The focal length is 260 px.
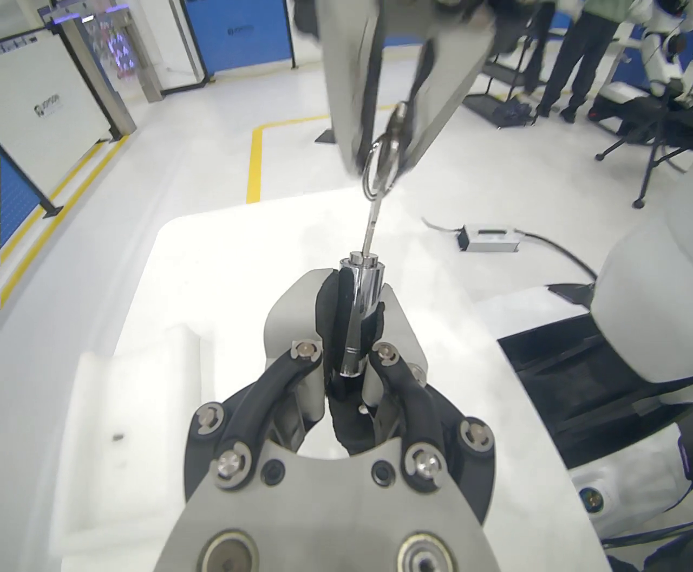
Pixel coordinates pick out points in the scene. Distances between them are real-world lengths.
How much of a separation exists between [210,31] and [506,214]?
189.40 inches

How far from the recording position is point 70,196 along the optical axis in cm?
213.2

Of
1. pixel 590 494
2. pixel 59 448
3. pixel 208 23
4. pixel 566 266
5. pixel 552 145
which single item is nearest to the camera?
pixel 590 494

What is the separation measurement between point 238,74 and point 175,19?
1.04m

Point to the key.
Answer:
(370, 227)

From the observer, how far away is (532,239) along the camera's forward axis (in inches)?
53.38

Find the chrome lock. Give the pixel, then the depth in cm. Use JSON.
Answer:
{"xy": [361, 287], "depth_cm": 10.8}

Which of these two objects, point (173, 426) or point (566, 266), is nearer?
point (173, 426)

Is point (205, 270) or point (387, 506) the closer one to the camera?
point (387, 506)

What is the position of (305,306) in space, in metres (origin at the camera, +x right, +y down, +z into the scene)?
(-0.010, 0.006, 0.097)

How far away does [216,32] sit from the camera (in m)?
3.53

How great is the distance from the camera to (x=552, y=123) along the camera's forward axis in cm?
220.6

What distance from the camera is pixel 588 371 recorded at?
592 mm

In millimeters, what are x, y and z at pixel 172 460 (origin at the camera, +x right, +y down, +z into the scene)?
(-193, 207, 303)

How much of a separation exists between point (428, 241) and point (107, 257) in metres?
1.90

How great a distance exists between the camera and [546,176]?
1719 mm

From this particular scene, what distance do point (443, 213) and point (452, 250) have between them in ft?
1.14

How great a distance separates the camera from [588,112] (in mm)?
2261

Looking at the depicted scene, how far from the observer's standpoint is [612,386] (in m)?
0.55
